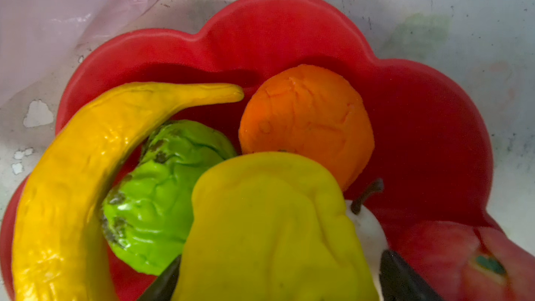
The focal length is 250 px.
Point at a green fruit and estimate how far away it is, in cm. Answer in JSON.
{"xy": [155, 197], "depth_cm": 10.1}
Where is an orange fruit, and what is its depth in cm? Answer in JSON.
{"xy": [306, 120], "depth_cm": 10.8}
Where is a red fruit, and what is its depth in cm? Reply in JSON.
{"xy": [480, 274], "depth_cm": 9.4}
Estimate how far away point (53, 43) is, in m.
0.172
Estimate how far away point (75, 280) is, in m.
0.106
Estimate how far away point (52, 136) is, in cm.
17.4
